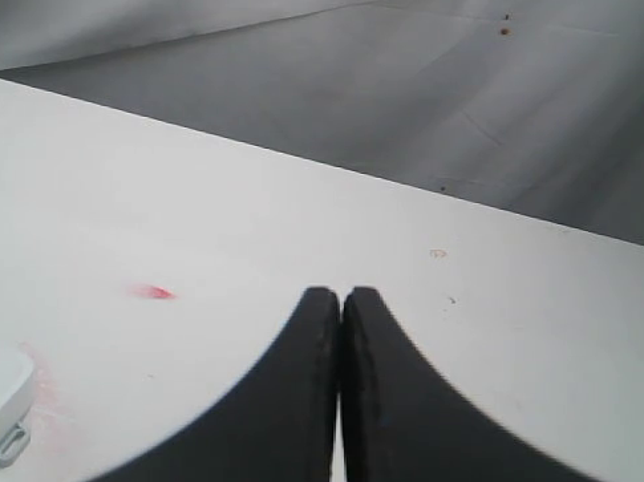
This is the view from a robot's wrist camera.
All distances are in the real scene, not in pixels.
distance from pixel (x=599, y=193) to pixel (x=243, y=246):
68.3 cm
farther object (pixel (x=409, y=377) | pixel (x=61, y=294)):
Pixel (x=61, y=294)
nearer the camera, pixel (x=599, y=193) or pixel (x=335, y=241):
Pixel (x=335, y=241)
